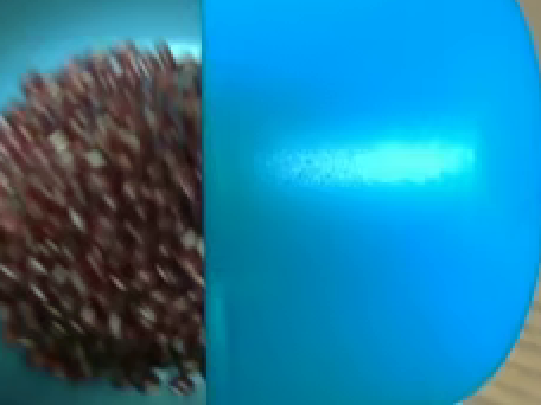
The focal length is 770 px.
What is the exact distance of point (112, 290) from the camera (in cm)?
22.7

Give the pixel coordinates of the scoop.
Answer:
[373, 178]

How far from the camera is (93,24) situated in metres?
0.235

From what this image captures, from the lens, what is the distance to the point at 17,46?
225mm

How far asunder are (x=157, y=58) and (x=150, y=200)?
45mm

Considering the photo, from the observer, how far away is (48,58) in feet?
0.765

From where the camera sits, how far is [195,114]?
24.0cm

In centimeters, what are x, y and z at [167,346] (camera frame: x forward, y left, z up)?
(23.3, 3.2, -4.5)

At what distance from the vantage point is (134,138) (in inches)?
9.23

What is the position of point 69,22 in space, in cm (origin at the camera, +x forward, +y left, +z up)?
(23.0, 5.9, 5.3)

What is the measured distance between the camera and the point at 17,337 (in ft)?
0.732

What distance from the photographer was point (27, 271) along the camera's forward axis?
224 mm
